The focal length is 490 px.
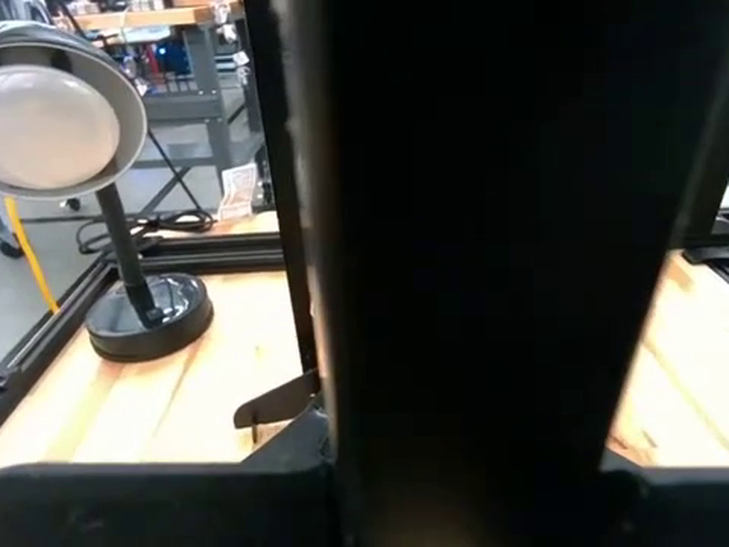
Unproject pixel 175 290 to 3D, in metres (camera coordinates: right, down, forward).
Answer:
(-0.192, 0.018, 0.500)

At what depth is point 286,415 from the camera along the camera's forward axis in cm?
38.0

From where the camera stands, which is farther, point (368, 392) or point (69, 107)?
point (69, 107)

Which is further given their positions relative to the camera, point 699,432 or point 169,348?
point 169,348

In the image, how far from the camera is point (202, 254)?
595mm

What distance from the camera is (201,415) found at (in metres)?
0.389

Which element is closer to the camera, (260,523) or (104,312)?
(260,523)

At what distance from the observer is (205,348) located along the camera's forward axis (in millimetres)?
457

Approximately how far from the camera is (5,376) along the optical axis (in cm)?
43.5

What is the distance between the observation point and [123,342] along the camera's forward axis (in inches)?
17.59

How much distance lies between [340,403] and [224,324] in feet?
1.493

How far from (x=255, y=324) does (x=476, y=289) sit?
1.474 ft

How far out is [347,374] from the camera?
5.2 centimetres

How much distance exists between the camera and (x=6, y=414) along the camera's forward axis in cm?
41.2

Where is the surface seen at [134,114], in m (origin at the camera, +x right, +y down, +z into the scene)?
(-0.167, -0.115, 0.358)

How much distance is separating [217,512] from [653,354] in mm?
437

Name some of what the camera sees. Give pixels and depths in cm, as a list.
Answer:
- panel [488,228]: 4.7 cm

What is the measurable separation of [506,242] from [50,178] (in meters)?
0.396
